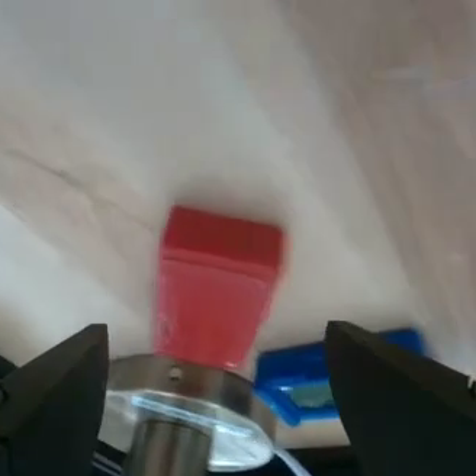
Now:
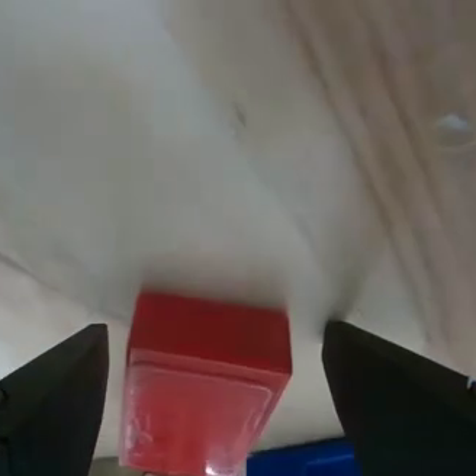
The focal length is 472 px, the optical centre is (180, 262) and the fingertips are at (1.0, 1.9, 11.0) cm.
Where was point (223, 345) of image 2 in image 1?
[232, 246]
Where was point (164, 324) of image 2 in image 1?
[188, 229]
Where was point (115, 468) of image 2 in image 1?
[147, 360]
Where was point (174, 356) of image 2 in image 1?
[196, 252]
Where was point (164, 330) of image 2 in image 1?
[188, 233]
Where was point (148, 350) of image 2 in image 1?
[175, 248]
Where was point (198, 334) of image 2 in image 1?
[214, 237]
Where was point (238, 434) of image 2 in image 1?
[244, 323]
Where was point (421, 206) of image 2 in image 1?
[384, 139]
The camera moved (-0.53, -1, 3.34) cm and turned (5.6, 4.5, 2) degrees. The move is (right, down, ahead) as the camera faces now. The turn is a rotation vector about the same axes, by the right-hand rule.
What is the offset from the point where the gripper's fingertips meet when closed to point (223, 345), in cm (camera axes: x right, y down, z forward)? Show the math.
In image 1: (232, 246)
Lens distortion: small
Corrected for the turn = (232, 246) rotated by (-5.6, -4.5, -2) degrees = (195, 291)
Parallax in y = 291 − 345 = -54 px
Pixels from centre = 291 − 262 = 29 px
Depth = (focal length × move down − pixels from centre × move ahead) / parallax = (472 × (-1) − 29 × 3.34) / (-54) = (-472 − 96.86) / (-54) = -568.86 / (-54) = 10.5 cm
Right of the camera = (x − centre x) × depth / focal length = (223 − 180) × 10.5 / 472 = 1.0 cm
Down from the camera = (y − centre y) × depth / focal length = (345 − 262) × 10.5 / 472 = 1.8 cm
From the fingertips = (right, down, depth) − fingertips = (1.0, 1.8, 10.5) − (1.0, 1.9, 11.0) = (0.0, -0.1, -0.5) cm
Between the fingers? yes
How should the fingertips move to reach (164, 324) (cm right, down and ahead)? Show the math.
In image 1: (188, 229)
Lens distortion: small
Corrected for the turn = (188, 229) rotated by (-5.6, -4.5, -2) degrees = (151, 276)
Parallax in y = 276 − 324 = -48 px
Pixels from centre = 276 − 262 = 14 px
Depth = (focal length × move down − pixels from centre × move ahead) / parallax = (472 × (-1) − 14 × 3.34) / (-48) = (-472 − 46.76) / (-48) = -518.76 / (-48) = 10.8 cm
Right of the camera = (x − centre x) × depth / focal length = (164 − 180) × 10.8 / 472 = -0.4 cm
Down from the camera = (y − centre y) × depth / focal length = (324 − 262) × 10.8 / 472 = 1.4 cm
From the fingertips = (right, down, depth) − fingertips = (-0.4, 1.4, 10.8) − (1.0, 1.9, 11.0) = (-1.4, -0.5, -0.2) cm
Between the fingers? yes
